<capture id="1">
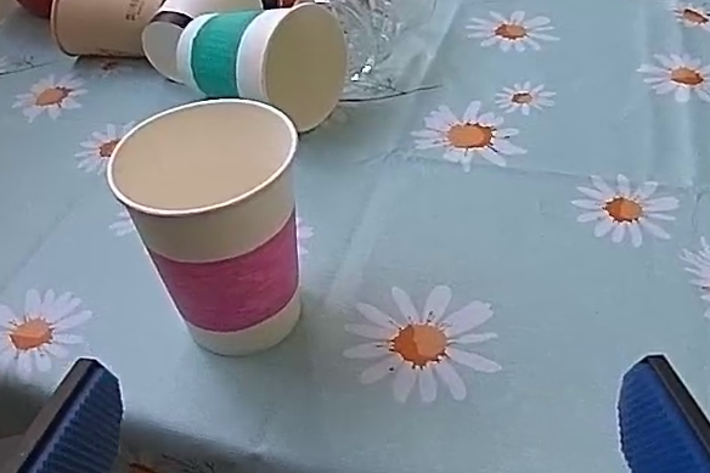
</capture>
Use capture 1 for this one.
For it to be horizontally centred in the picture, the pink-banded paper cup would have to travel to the right.
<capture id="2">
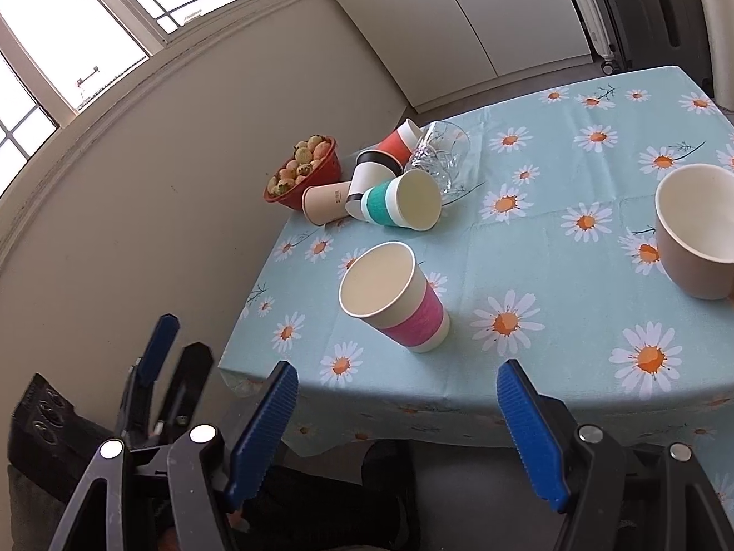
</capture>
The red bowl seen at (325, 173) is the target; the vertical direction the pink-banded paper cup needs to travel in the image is up.
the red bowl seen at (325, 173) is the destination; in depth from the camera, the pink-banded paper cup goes farther
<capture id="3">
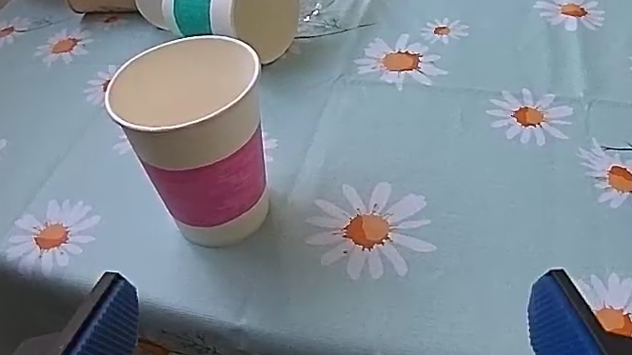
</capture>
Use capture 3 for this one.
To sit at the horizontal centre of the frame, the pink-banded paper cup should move right.
